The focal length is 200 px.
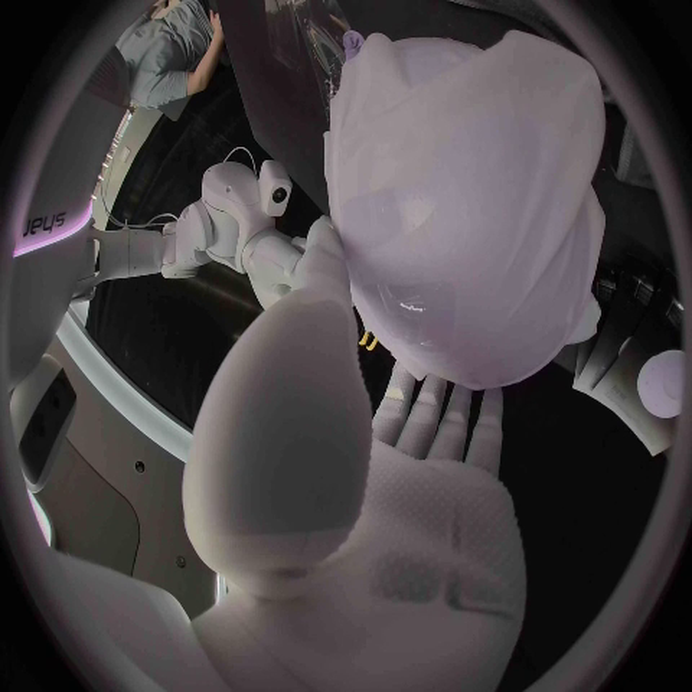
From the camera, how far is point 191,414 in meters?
1.16

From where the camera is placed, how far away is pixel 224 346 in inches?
43.08

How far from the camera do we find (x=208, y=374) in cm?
111.1
